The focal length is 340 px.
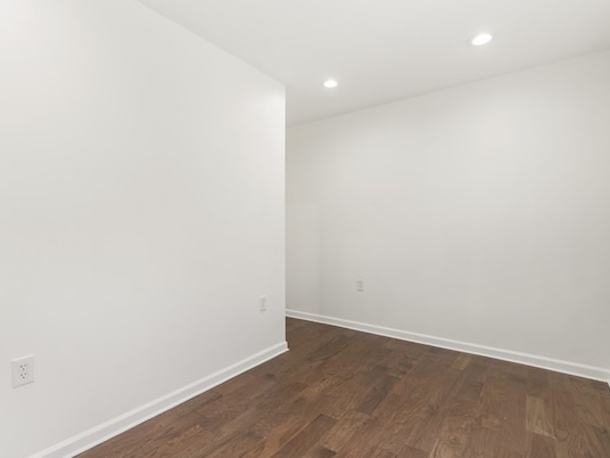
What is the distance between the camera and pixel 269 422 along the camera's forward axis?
1.86 meters

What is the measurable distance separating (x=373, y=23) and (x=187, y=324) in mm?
2199

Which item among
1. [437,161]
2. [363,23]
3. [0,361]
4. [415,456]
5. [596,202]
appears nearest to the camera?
[0,361]

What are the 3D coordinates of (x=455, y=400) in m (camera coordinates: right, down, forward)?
(0.95, 1.09, 2.14)

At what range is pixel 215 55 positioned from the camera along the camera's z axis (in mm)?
2304

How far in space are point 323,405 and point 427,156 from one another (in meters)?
2.34

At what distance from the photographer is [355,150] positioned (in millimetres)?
3628

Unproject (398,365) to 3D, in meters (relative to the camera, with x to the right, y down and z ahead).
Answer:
(0.74, 1.08, 2.67)

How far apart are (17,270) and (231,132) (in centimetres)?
153

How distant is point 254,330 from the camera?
2.64m

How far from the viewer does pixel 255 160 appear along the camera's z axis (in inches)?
104

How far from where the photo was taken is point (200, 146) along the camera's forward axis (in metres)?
2.20

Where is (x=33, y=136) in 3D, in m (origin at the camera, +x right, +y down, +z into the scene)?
(-1.20, -0.41, 1.44)

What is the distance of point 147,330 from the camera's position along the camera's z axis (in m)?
1.88

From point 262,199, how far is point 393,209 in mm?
1402

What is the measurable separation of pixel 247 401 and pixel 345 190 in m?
2.35

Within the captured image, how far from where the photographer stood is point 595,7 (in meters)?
1.99

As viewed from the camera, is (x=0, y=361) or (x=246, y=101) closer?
(x=0, y=361)

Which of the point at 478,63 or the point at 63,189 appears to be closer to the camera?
the point at 63,189

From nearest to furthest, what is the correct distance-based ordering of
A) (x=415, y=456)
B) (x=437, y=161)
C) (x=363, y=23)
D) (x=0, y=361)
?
(x=0, y=361), (x=415, y=456), (x=363, y=23), (x=437, y=161)

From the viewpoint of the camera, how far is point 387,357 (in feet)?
9.30

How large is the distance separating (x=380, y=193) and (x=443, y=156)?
67cm

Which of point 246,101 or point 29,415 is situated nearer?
point 29,415
